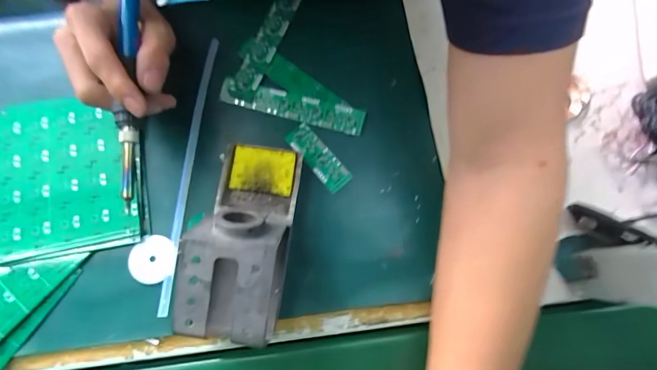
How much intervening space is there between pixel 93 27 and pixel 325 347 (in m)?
0.327

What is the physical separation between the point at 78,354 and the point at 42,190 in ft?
0.484

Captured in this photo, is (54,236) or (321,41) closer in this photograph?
(54,236)

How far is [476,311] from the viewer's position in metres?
0.220

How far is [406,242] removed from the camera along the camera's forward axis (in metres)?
0.314

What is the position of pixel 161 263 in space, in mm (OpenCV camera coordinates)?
(-148, 69, 305)

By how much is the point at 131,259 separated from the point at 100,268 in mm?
32

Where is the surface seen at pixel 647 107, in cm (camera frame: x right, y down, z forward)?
(30.9, -7.5, 33.4)

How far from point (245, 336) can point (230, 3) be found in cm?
34.3

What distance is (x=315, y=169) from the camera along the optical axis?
32.8cm

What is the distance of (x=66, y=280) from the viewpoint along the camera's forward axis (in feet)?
0.995

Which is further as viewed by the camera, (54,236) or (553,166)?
(54,236)

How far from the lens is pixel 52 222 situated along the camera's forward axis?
30.6 centimetres

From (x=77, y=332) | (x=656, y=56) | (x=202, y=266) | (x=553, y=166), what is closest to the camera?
(x=553, y=166)

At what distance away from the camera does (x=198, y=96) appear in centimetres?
34.3

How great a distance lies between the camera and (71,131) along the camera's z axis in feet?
1.074

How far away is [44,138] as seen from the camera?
0.327 metres

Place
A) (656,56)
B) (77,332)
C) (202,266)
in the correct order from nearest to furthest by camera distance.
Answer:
(202,266) < (77,332) < (656,56)

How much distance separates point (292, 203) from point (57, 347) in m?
0.231

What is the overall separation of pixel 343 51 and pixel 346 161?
0.132 m

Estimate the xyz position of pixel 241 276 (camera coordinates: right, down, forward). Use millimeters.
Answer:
(-61, 64, 241)

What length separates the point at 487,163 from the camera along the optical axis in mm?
215

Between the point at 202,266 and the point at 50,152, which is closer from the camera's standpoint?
the point at 202,266
